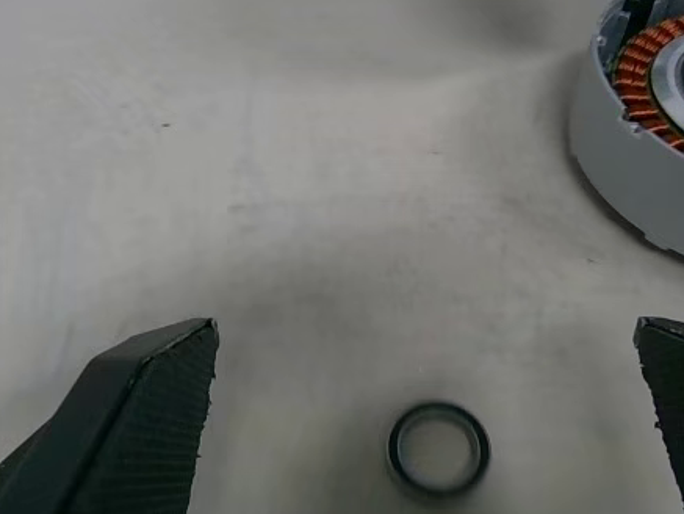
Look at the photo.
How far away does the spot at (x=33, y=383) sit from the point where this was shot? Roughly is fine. About 5in
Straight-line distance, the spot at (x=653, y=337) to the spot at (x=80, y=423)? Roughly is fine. About 3in
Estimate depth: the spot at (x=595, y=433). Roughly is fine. About 5in
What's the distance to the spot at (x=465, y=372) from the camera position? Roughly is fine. About 5in
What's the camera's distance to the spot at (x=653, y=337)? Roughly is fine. About 4in
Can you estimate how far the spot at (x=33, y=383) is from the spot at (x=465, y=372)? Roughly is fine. About 3in
